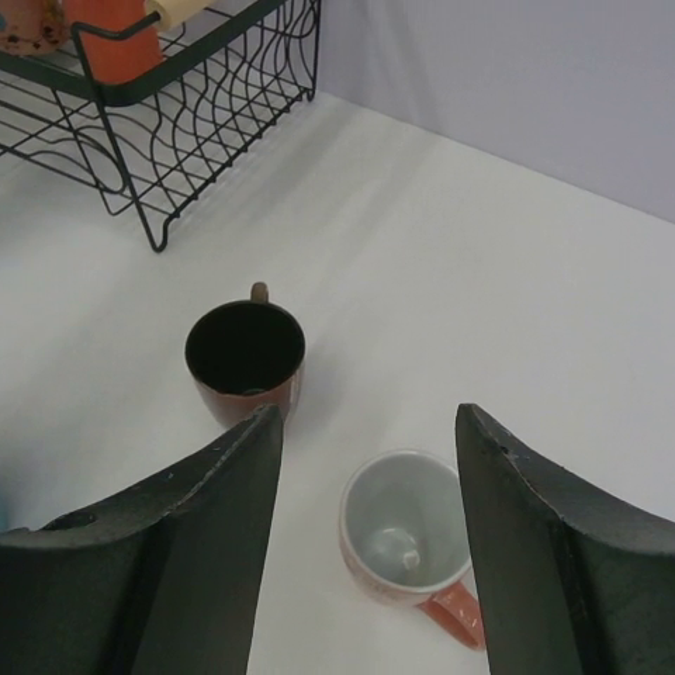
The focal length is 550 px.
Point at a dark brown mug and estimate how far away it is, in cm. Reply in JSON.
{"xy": [246, 345], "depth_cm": 34.5}
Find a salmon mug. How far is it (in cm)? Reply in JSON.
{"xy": [402, 528], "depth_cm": 33.7}
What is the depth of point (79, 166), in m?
0.51
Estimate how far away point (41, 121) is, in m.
0.54
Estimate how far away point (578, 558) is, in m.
0.06
